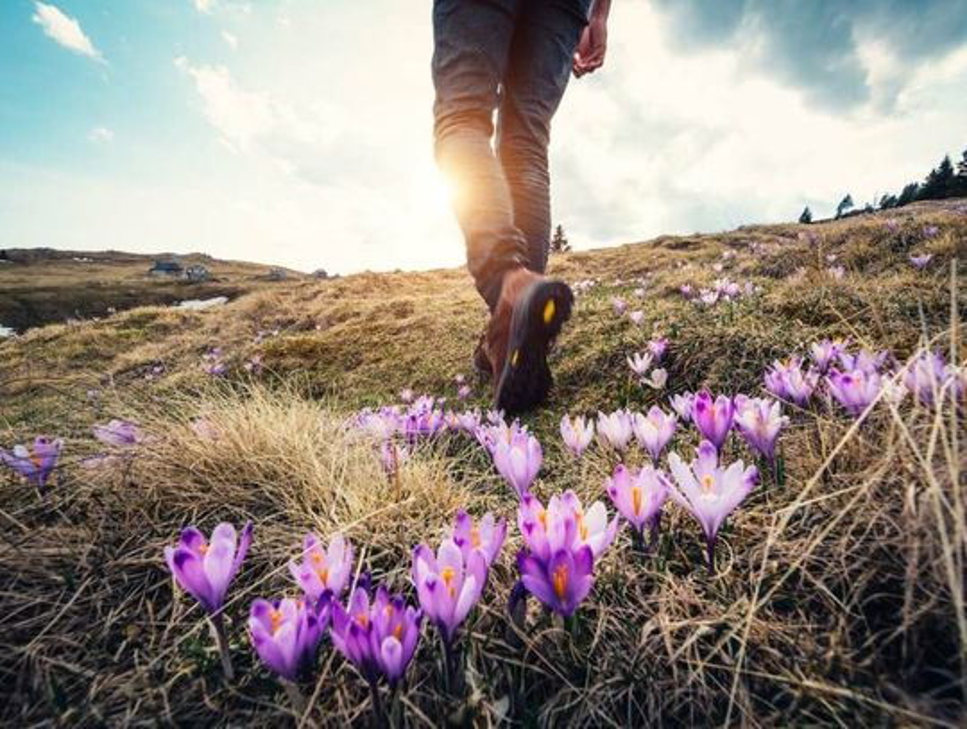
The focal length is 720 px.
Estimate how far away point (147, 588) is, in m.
0.762
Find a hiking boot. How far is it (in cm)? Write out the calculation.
Location: (525, 337)
Edge pixels: (511, 414), (536, 274)
Apparent span = sqrt((536 - 511)^2 + (414 - 274)^2) = 142 px
Actual span ≈ 26.0 cm
Depth = focal length * actual span / apparent span = 720 * 26.0 / 142 = 131.8 cm
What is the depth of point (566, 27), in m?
1.513
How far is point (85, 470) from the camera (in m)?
0.970
